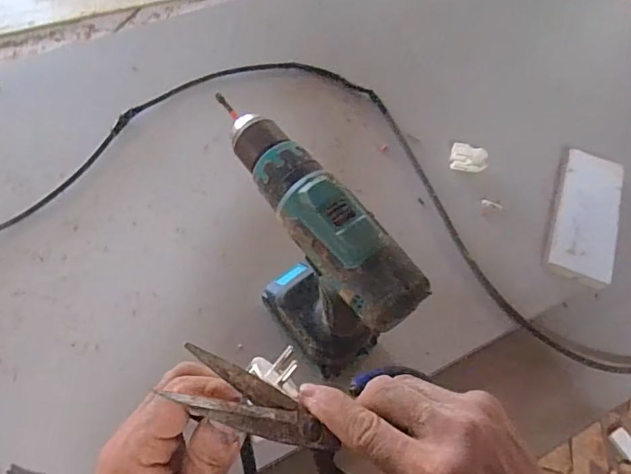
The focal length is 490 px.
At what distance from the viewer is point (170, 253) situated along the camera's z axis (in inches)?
21.52

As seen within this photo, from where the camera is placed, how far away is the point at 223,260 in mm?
545

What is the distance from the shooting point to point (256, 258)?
21.43 inches

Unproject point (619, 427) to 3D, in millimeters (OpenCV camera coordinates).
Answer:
(798, 498, 1284)

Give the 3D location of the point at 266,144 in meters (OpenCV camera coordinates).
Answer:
(-0.037, -0.069, 0.366)

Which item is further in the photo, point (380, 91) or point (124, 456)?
point (380, 91)

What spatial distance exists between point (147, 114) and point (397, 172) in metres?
0.32

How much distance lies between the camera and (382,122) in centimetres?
63.9

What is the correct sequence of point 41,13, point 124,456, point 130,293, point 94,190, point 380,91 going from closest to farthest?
point 124,456 → point 130,293 → point 94,190 → point 380,91 → point 41,13

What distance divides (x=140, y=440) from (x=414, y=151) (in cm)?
48.7

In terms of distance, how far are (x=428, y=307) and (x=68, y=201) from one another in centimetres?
42.4

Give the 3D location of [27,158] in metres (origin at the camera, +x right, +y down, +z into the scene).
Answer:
(-0.338, -0.092, 0.576)

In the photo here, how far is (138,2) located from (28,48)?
0.594ft

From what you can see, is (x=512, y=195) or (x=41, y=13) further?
(x=41, y=13)

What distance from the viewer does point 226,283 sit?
1.763ft

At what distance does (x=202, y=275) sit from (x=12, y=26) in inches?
21.01

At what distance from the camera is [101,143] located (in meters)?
0.60

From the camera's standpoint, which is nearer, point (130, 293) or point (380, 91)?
point (130, 293)

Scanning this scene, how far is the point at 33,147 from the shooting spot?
58.6 cm

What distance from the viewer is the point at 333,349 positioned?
457 millimetres

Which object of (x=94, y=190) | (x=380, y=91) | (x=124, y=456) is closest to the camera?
(x=124, y=456)

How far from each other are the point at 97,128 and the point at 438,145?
428 mm

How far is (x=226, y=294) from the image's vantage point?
533 millimetres
